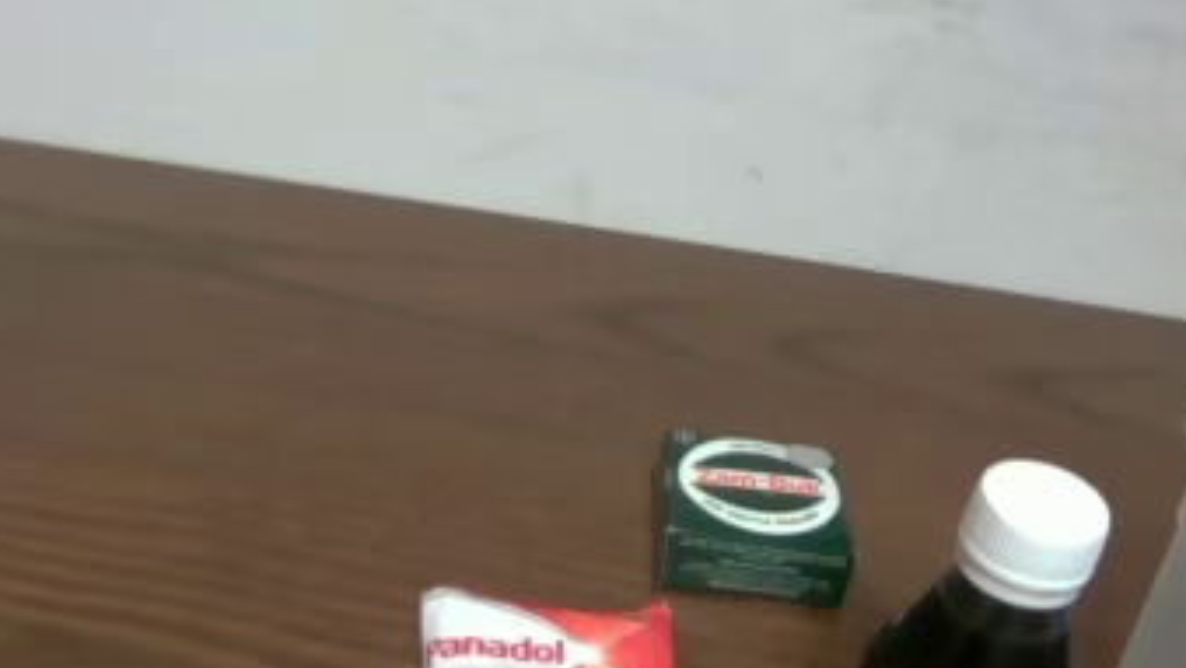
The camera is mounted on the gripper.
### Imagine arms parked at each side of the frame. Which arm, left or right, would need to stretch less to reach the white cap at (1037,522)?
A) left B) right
B

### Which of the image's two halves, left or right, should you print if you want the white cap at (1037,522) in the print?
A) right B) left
A

